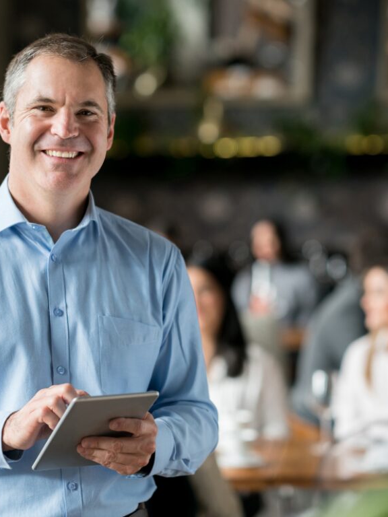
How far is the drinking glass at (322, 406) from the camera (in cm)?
322.3
